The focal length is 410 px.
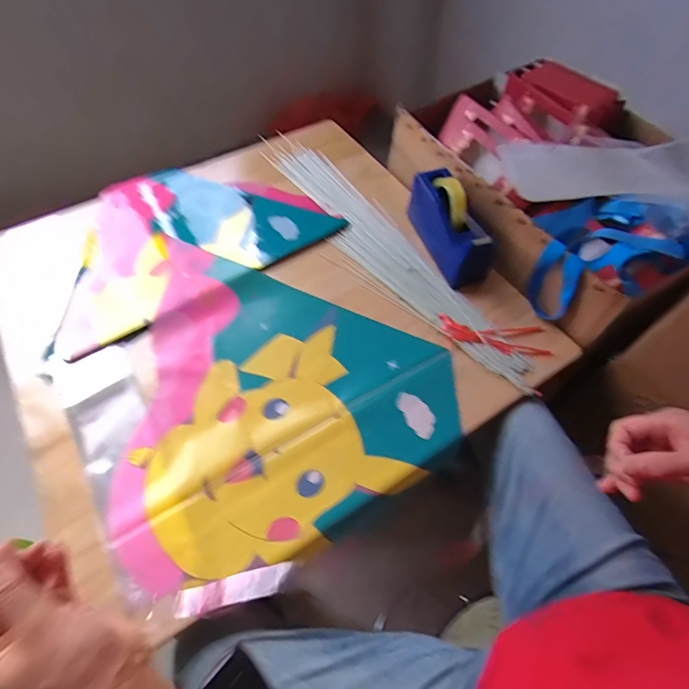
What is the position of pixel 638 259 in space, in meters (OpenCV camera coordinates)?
(0.451, -0.130, 0.625)

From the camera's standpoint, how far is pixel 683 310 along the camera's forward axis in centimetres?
51.8

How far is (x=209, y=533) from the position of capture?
509mm

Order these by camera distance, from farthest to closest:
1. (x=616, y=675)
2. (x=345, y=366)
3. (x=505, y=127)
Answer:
(x=505, y=127) → (x=345, y=366) → (x=616, y=675)

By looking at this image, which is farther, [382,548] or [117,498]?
[382,548]

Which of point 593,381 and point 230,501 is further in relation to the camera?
point 593,381

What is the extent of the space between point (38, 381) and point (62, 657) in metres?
0.47

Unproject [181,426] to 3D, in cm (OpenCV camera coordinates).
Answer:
(-23.3, 11.7, 58.2)

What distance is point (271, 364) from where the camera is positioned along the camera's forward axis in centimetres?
63.7

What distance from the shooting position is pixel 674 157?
0.77 meters

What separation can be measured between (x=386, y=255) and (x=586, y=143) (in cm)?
43.1

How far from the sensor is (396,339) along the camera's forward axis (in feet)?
2.18

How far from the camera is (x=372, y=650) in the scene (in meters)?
0.48

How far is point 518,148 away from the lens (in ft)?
2.46

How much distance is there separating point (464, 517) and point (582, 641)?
53.0cm

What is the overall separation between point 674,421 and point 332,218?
63.2 centimetres

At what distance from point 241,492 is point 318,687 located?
22.5cm

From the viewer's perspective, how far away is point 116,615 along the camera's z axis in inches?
18.35

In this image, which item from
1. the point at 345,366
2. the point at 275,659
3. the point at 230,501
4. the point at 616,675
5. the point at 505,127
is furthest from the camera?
the point at 505,127

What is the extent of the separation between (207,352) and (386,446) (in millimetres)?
316

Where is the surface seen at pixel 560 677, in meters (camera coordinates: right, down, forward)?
(0.173, 0.267, 0.327)

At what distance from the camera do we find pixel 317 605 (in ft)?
2.83
